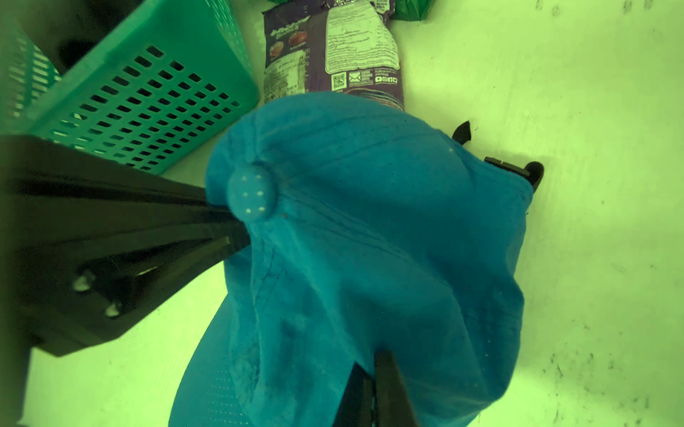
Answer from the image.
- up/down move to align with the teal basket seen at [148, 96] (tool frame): 87 mm up
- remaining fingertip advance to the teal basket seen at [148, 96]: 124 mm
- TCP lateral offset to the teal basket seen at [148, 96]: 149 mm left
